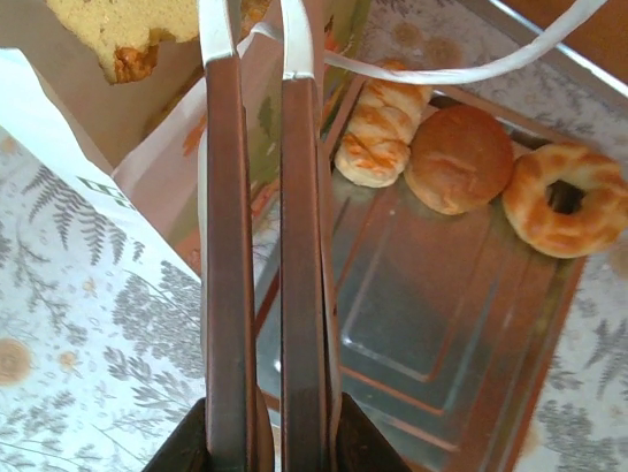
need width of the brown roll
Use a full sentence.
Side to side, the width of the brown roll is about 3.6 inches.

I want to know how far the brown roll is from the camera. Use a full sentence.
From the lens, the brown roll is about 14.6 inches away.

Which has more distance from the camera: the striped croissant or the slice? Use a full sentence.
Checking the slice against the striped croissant, the farther from the camera turns out to be the striped croissant.

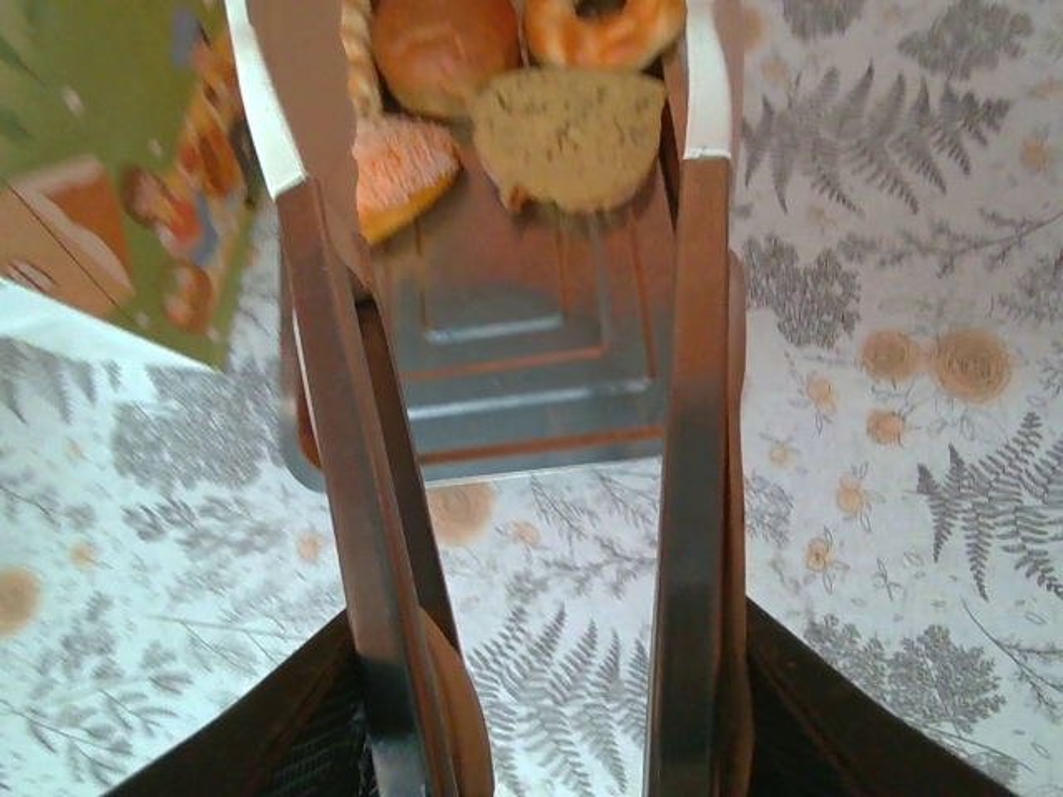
need width of the bread
Use a full sentence.
Side to side, the width of the bread is about 4.3 inches.

I want to know how far the bread is from the camera. Use a full sentence.
From the lens, the bread is about 14.9 inches away.

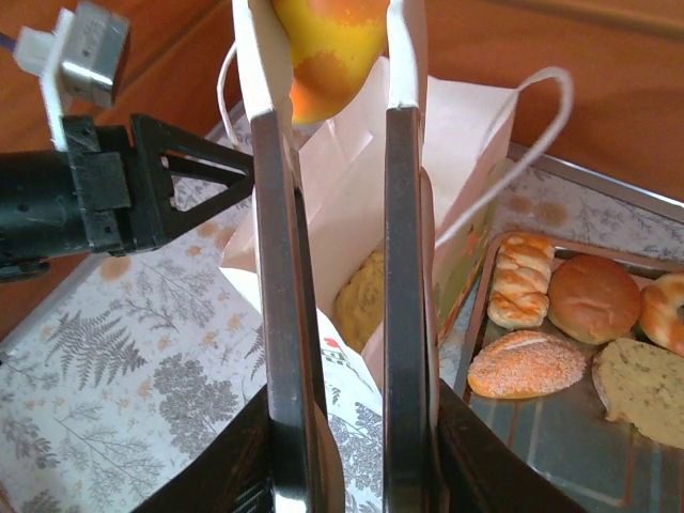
need width of the orange loaf
Use a full sentence.
Side to side, the width of the orange loaf is about 2.6 inches.

I want to know how far the brown roll is from the camera. Use a full sentence.
From the lens, the brown roll is about 16.7 inches away.

